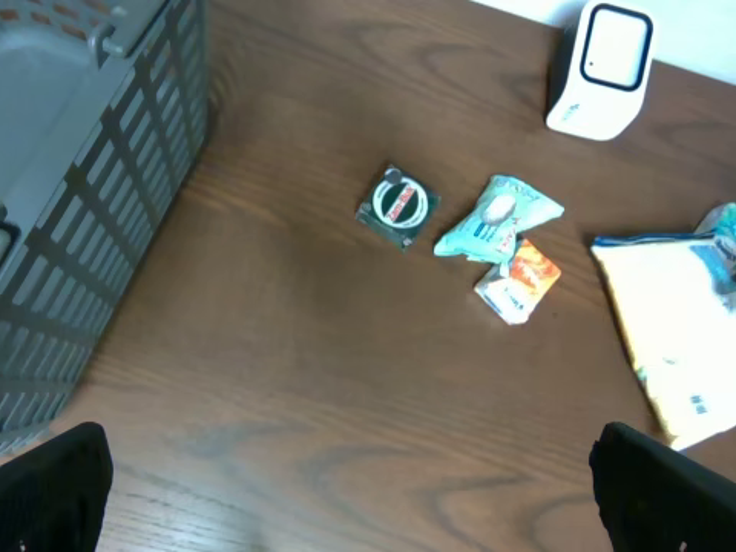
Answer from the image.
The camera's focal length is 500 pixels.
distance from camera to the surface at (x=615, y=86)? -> Estimated at 530mm.
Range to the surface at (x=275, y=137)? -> Roughly 519mm.
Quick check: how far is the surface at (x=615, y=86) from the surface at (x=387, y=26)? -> Around 260mm.
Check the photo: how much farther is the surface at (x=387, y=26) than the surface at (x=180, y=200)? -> Something like 98mm.
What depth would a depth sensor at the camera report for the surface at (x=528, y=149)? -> Estimated at 570mm.
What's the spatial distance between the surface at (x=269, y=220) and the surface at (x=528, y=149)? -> About 303mm.
